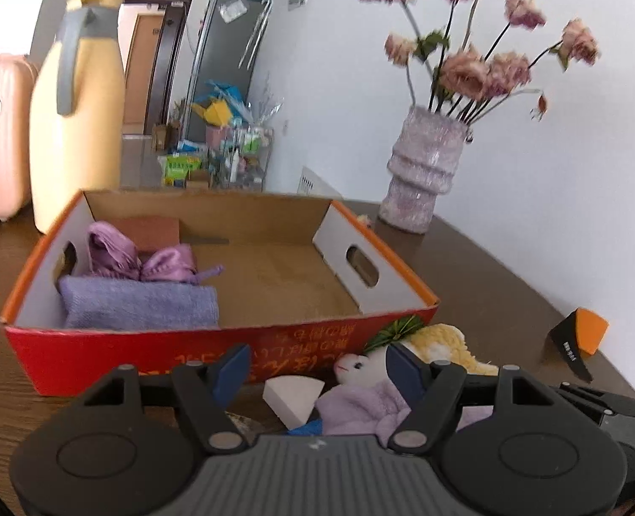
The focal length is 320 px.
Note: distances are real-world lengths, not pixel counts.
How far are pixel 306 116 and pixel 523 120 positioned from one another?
1200 millimetres

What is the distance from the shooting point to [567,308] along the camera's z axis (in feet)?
1.553

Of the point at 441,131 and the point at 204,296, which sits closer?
the point at 204,296

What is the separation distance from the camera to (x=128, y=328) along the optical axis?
18.8 cm

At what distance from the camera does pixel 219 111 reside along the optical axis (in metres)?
2.222

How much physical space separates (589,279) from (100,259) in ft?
2.392

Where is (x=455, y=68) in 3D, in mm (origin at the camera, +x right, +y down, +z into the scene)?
(181, -252, 335)

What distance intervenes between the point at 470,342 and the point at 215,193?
34.9cm

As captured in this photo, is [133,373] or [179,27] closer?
[133,373]

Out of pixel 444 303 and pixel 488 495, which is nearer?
pixel 488 495

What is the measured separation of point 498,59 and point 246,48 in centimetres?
267.1

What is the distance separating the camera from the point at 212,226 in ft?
1.209

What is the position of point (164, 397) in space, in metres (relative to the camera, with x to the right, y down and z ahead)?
(-0.047, 0.043, 0.083)

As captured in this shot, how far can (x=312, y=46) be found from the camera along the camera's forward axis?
1.467 m

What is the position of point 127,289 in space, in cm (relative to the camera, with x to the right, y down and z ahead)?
(-14.1, 2.2, 20.3)

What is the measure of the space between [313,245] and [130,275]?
0.841 feet

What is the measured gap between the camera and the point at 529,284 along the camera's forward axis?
55.8 cm

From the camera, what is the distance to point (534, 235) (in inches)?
21.53

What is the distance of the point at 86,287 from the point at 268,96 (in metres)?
2.254

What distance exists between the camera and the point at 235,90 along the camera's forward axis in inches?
86.62

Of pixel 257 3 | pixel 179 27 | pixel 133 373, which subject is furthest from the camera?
pixel 179 27

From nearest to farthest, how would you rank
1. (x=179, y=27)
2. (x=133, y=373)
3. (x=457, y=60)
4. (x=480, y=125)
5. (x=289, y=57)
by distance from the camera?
(x=133, y=373) → (x=457, y=60) → (x=480, y=125) → (x=289, y=57) → (x=179, y=27)

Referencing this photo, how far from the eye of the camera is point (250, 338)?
0.603 ft
